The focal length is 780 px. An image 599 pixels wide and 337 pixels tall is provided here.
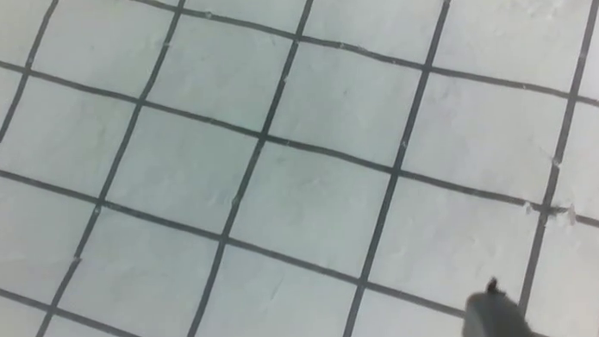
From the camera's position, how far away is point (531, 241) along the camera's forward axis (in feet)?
0.85

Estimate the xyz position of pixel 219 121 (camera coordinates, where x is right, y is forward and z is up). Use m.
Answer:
(-0.030, 0.288, 0.018)

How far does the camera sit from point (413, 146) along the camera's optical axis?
0.905 ft

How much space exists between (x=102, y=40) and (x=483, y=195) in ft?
0.51

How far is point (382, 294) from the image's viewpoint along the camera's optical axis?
259 millimetres

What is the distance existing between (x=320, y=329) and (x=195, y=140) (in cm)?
8.3

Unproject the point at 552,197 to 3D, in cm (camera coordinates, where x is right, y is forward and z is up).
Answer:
(8.3, 26.4, -1.0)

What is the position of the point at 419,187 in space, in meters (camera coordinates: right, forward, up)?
(0.041, 0.270, -0.006)

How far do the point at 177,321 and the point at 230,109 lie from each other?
0.262 ft

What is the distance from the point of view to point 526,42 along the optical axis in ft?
0.93

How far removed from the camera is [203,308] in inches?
10.40

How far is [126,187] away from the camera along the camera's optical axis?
28.3 centimetres

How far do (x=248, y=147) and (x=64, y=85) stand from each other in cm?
7.9

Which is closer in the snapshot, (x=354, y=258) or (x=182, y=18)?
(x=354, y=258)

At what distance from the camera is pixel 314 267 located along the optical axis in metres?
0.27

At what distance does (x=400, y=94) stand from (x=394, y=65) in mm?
12

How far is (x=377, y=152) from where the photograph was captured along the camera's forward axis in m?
0.28

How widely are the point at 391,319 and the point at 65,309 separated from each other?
0.11 m

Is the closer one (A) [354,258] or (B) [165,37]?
(A) [354,258]

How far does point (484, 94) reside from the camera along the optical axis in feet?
0.92
